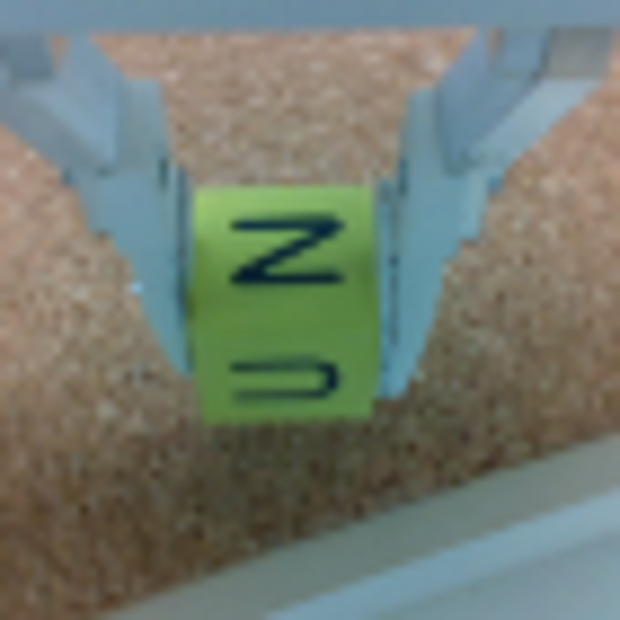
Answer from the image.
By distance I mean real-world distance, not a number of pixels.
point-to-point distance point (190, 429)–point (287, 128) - 9.9 centimetres
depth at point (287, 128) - 27.3 centimetres
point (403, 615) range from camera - 30.1 centimetres
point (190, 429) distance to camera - 22.0 centimetres
